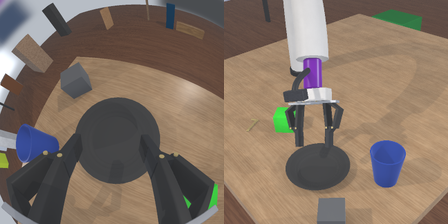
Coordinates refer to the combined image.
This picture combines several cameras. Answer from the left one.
how far is the cube at (75, 81) from the plate at (115, 139) in real life
Report lengths in cm. No need to be exact.
Best guess: 14 centimetres.

how far is pixel (90, 158) from the cup at (37, 143) in real life
Report lengths in cm. No need to be exact.
Best guess: 10 centimetres.

how far is pixel (26, 42) from pixel (97, 95) in real life
Report lengths in cm. No need to be exact.
Best guess: 211 centimetres.

how far is pixel (124, 170) from pixel (157, 36) in real life
Report lengths in cm. No need to be exact.
Best guess: 192 centimetres.

how far is pixel (74, 49) from pixel (24, 52) in real life
Report lengths in cm. No need to be exact.
Best guess: 103 centimetres.

The cube at (75, 81) is less than 9 centimetres from camera, true? Answer yes or no.
no

